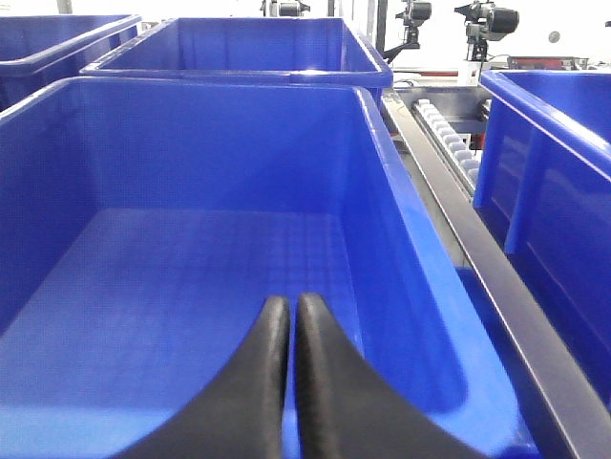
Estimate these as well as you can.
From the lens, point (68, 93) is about 48.1 cm away.
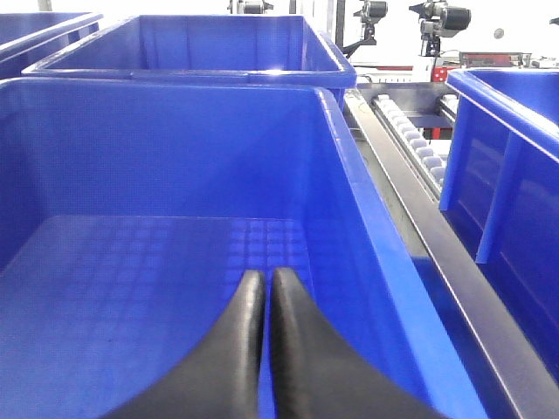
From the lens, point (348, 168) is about 27.6 cm away.
